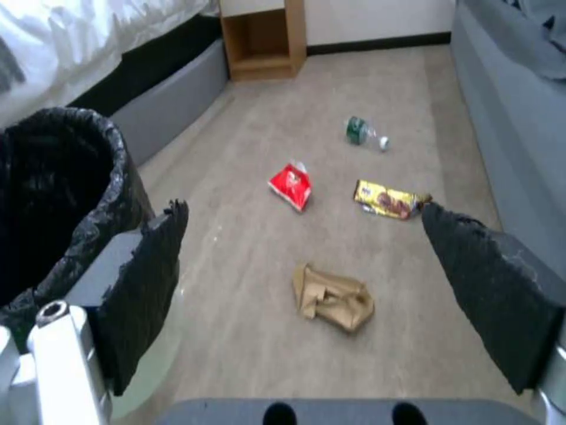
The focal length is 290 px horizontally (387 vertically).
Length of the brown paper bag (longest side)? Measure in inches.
6.7

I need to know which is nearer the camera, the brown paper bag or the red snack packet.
brown paper bag

